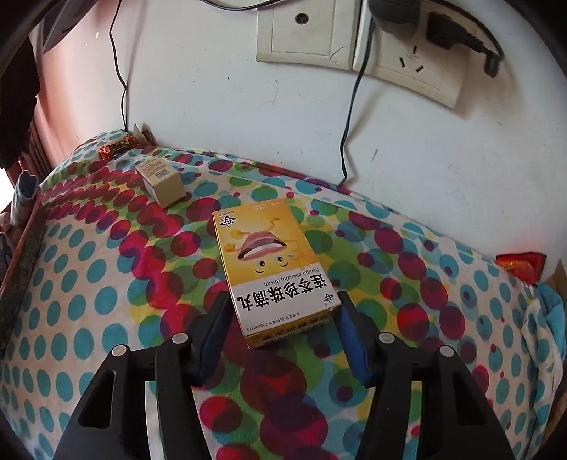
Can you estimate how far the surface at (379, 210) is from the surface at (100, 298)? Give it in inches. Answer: 9.9in
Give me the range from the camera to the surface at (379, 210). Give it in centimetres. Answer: 18.9cm
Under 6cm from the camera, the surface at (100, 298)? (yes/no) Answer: no
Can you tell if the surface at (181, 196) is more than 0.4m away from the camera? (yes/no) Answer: no
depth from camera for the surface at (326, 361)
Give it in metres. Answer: 0.109m
